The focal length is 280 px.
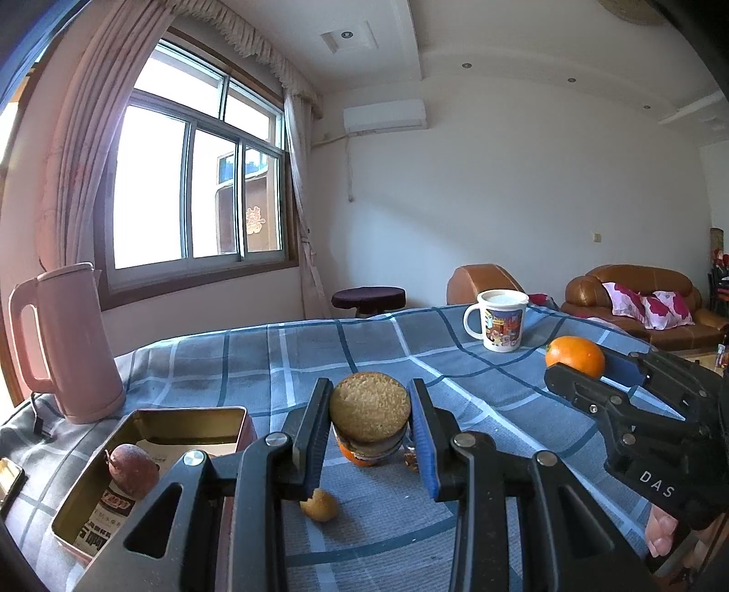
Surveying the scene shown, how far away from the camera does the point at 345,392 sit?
110 millimetres

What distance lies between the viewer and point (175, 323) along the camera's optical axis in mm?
1168

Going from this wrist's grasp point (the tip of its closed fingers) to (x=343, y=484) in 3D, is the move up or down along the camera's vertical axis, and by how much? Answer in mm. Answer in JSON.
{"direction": "down", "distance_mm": 108}

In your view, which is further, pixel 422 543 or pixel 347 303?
pixel 347 303

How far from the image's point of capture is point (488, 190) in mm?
2230

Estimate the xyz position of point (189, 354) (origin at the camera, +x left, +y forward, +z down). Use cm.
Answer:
(30.5, 41.1, 6.9)

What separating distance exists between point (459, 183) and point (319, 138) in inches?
58.88

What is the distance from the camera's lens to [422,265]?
256.8cm

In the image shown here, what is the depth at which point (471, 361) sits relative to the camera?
43.6 cm

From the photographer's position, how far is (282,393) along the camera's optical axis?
14.10 inches

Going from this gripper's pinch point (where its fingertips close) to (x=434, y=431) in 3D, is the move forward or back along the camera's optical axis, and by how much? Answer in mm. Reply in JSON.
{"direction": "back", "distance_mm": 48}

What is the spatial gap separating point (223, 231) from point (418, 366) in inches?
69.16

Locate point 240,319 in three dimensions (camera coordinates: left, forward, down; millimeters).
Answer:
(829, 1707, 39)

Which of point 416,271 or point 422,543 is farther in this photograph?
point 416,271

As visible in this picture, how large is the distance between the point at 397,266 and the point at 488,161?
1364 mm

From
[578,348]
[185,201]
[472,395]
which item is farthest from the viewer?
[185,201]

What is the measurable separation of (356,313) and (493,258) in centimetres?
136.9

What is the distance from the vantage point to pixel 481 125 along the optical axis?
6.793 ft

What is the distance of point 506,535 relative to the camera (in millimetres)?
40

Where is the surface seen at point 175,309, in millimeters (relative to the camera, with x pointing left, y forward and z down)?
(959, 1165, -21)

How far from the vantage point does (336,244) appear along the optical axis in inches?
106.73

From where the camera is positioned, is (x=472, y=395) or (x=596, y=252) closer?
(x=472, y=395)

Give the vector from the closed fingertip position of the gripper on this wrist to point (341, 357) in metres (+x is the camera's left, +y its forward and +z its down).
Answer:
(0.041, 0.327, 0.036)

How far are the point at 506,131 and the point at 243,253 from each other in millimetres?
2591

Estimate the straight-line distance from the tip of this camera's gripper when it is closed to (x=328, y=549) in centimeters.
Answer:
12.6

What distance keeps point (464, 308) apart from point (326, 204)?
7.901ft

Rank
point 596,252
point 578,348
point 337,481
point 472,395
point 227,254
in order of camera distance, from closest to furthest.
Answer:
point 578,348, point 337,481, point 472,395, point 227,254, point 596,252
